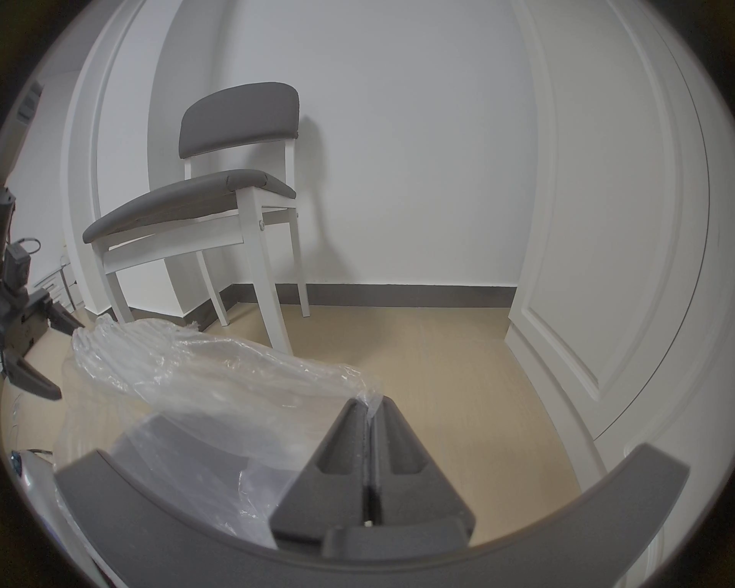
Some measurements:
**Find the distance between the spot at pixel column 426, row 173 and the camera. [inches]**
21.6

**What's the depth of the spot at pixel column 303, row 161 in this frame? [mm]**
563

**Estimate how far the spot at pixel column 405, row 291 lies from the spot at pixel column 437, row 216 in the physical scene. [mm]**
293

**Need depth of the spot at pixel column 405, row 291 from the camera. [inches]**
28.8

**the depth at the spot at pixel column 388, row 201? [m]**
0.601

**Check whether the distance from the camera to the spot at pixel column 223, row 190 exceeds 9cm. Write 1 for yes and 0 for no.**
1

